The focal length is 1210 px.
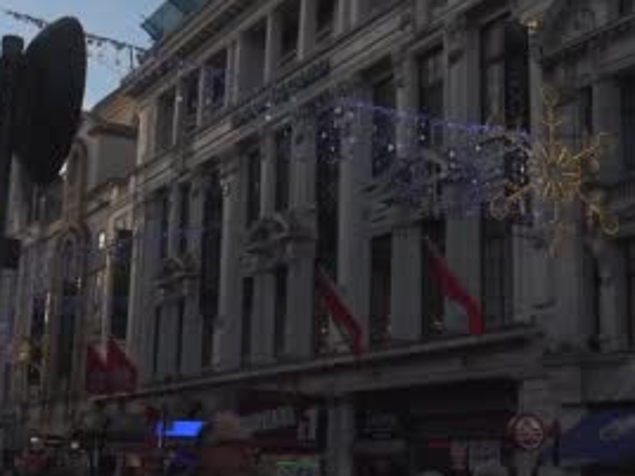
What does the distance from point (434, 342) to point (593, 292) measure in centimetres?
493

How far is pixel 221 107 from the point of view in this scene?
144 feet

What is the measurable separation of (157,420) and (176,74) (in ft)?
48.2

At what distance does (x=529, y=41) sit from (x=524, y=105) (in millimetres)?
1525

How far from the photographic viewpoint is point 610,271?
24.3m

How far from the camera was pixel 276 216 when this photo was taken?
124ft

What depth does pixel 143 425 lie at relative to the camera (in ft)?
139

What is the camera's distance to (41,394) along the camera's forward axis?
2224 inches

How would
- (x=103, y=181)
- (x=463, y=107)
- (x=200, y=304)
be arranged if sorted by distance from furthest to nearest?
(x=103, y=181), (x=200, y=304), (x=463, y=107)

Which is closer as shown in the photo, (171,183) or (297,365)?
(297,365)

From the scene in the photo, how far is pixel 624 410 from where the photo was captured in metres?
23.7

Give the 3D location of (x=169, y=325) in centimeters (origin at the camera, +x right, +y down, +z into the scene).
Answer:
(-561, 333, 4555)

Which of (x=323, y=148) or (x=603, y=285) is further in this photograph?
(x=323, y=148)

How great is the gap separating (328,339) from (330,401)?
2.35 metres

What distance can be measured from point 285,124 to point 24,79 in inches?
1244

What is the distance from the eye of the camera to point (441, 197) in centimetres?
2968

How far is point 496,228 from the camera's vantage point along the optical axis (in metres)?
29.0

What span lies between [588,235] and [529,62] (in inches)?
195

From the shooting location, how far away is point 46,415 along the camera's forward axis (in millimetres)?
55484

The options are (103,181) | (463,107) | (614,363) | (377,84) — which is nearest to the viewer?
(614,363)

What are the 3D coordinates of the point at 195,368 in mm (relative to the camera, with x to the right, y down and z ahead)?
(-4412, 4708, 43531)

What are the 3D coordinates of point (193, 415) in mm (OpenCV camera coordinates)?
(-4100, 5849, 39695)

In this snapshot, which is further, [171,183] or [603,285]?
[171,183]
